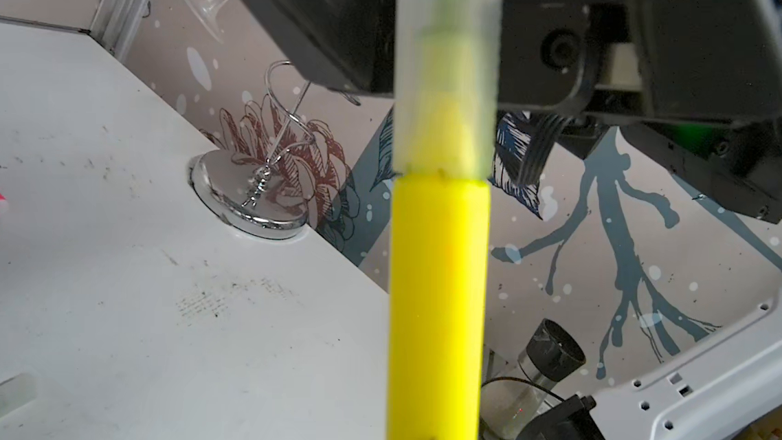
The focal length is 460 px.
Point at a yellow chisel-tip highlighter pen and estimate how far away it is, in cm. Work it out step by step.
Location: (442, 261)
Endpoints: (391, 252), (486, 255)
Size in the image = sqrt((486 - 391)^2 + (255 - 252)^2) = 95 px
Actual size ≈ 1.4 cm
Distance = focal length * actual size / size in the image = 460 * 1.4 / 95 = 6.8 cm
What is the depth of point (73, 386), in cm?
29.6
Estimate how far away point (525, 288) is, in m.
0.660
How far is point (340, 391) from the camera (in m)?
0.440
